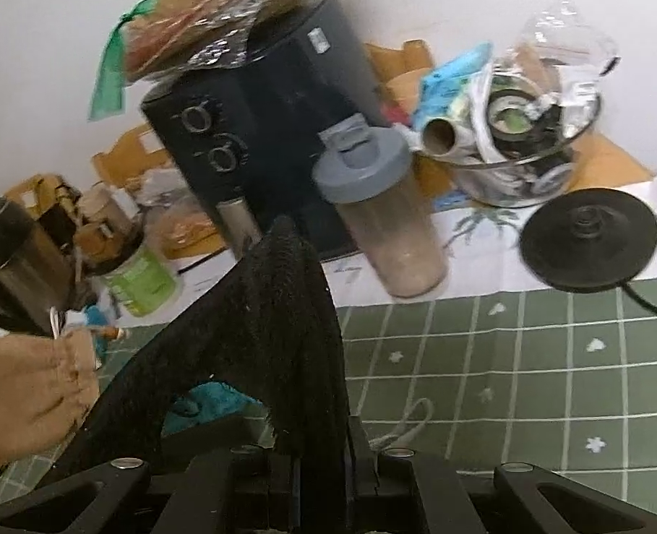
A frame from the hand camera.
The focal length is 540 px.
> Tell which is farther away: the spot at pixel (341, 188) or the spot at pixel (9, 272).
the spot at pixel (9, 272)
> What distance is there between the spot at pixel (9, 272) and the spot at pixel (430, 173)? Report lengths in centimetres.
about 66.6 centimetres
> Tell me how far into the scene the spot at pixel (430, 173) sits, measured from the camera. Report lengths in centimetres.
about 67.5 centimetres
